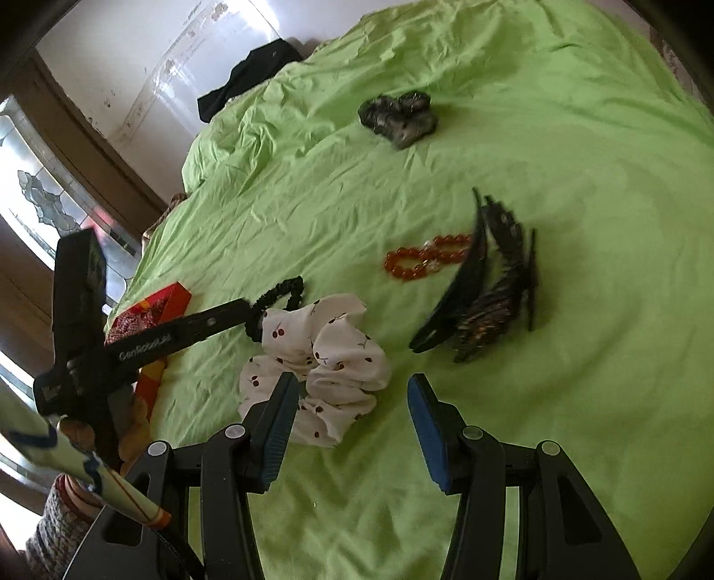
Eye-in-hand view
Which one is more in the foreground, the white cherry-print scrunchie @ (326, 362) or point (358, 163)?

The white cherry-print scrunchie @ (326, 362) is the nearer one.

From where the camera stands, is point (516, 350) or point (366, 179) closer?

Point (516, 350) is closer to the camera.

Which is further off, point (488, 151) or the dark grey scrunchie @ (400, 116)?

the dark grey scrunchie @ (400, 116)

How far does the camera sit from point (545, 183)? Roughly is fine.

Estimated at 6 inches.

What's the camera's distance to point (579, 292)? Roughly is fine.

Somewhere near 4 inches.

How far is the dark grey scrunchie @ (400, 116) located from point (579, 292)? Roughly is fine.

It's about 11 inches.

How far back from the lens is point (183, 438)? Roughly is fine.

It's about 7 inches away.

How far is the white cherry-print scrunchie @ (326, 362) away from point (366, 179)? Roughly is fine.

~9 inches

